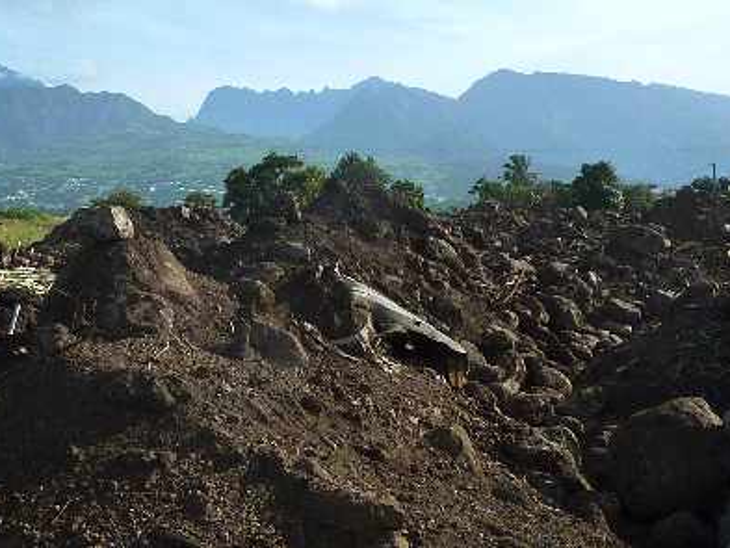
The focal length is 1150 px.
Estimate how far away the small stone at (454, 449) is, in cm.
688.3
